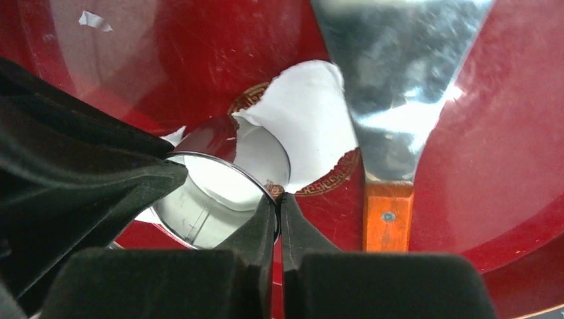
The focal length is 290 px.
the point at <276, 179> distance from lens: 136 millimeters.
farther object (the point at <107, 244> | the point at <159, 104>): The point at <159, 104>.
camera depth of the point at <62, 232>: 90 millimeters.
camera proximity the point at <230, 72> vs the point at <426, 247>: The point at <230, 72>.
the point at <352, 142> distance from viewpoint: 133 millimeters.
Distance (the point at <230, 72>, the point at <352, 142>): 64 millimeters.
